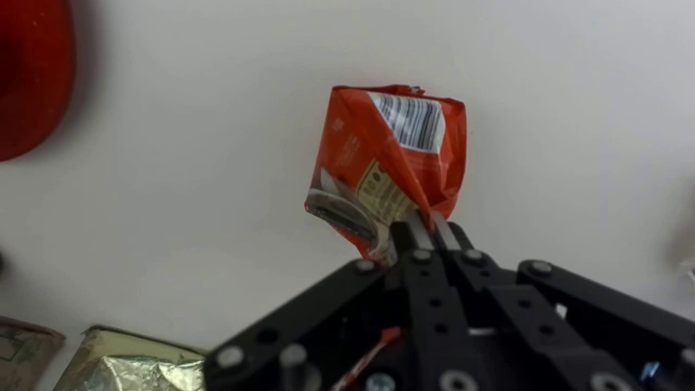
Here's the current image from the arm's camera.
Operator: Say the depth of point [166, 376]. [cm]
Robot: ~40.2 cm
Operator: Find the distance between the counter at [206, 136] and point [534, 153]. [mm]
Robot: ~215 mm
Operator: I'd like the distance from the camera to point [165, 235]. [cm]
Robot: ~33.2 cm
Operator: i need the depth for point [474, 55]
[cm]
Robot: ~22.0 cm
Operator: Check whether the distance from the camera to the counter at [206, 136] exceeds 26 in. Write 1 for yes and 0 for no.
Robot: 0
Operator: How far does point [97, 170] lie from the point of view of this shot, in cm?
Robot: ~30.0 cm
